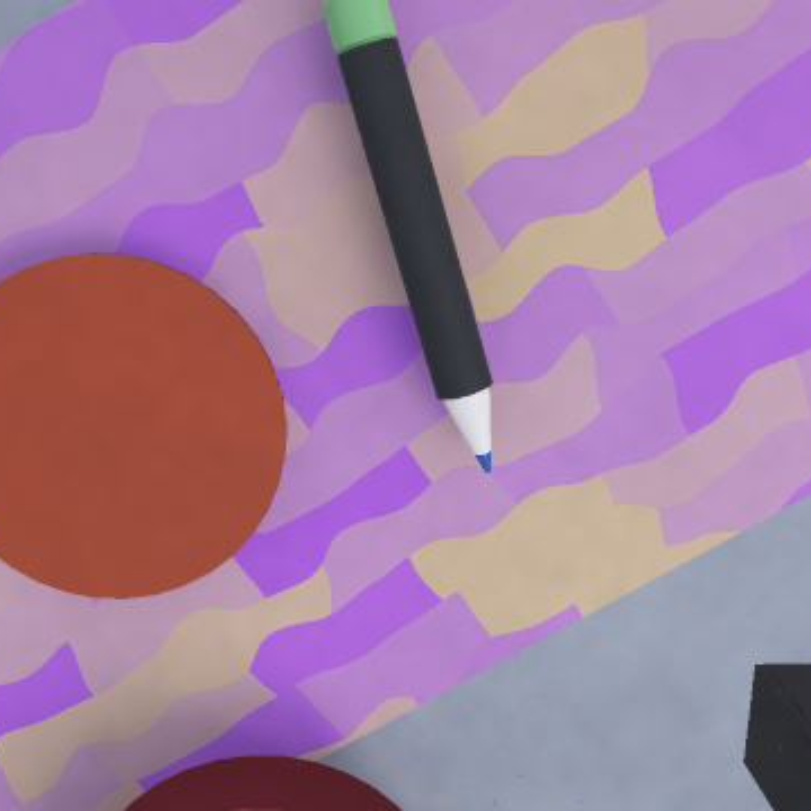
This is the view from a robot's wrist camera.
alignment offset from the gripper's centerline to the coaster @ (107,424): left: 0.068 metres, then up: 0.008 metres
measured depth of the marker @ (413,212): 0.226 metres
the marker @ (413,212) lateral displacement from the jaws: right: 0.010 metres
Own-frame vertical gripper shift toward the marker @ (413,212): up
